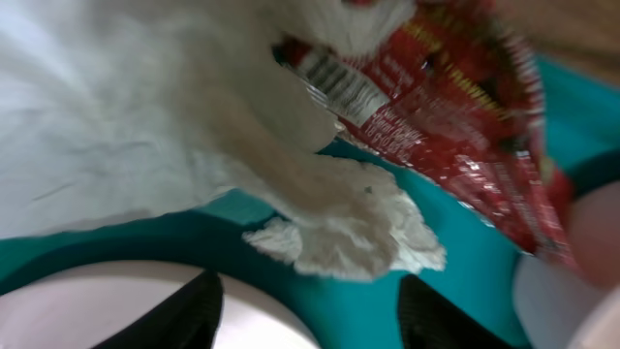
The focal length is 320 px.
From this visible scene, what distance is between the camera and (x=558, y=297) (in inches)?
4.57

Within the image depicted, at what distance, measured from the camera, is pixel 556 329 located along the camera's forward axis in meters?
0.116

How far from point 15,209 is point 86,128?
5.2 cm

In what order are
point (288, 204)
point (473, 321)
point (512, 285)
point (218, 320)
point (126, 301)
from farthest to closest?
point (512, 285), point (126, 301), point (288, 204), point (218, 320), point (473, 321)

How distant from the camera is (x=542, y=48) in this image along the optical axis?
11.5 centimetres

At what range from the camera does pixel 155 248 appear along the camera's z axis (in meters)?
0.136

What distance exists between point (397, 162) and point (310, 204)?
3.6 cm

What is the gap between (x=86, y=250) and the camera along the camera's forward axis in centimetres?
13.5

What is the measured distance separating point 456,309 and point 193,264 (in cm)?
11.2

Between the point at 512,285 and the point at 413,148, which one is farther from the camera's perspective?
the point at 512,285

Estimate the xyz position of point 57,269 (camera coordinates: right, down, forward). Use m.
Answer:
(-0.112, 0.042, 0.138)

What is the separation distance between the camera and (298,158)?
0.116m

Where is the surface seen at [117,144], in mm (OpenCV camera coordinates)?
(-64, -10, 103)

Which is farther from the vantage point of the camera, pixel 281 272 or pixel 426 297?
pixel 281 272

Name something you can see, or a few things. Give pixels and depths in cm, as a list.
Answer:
- teal serving tray (465, 292): 16.0 cm

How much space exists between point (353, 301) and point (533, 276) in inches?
3.16

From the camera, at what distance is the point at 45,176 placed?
10.5cm

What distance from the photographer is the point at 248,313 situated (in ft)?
0.465
